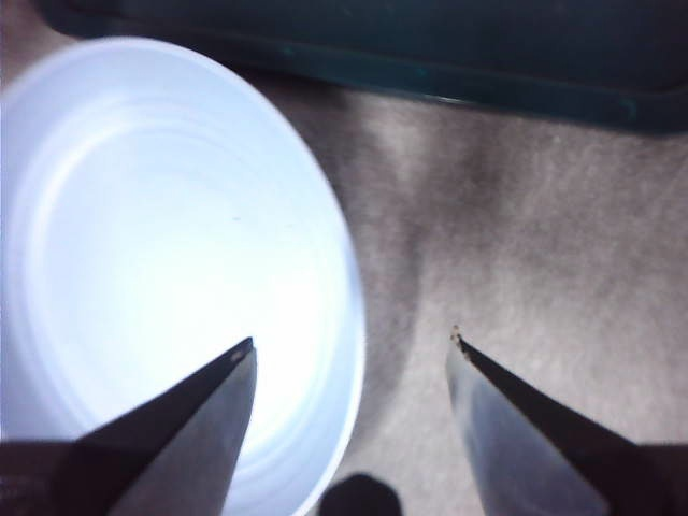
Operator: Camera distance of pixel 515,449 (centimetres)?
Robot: 9.2 centimetres.
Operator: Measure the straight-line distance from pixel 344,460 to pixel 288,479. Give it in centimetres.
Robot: 2.7 centimetres.
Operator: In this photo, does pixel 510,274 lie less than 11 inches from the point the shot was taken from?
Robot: Yes.
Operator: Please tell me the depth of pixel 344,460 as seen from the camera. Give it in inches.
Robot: 7.4 inches.
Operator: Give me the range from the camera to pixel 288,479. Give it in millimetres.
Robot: 197 millimetres.
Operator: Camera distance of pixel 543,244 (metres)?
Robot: 0.154 metres.
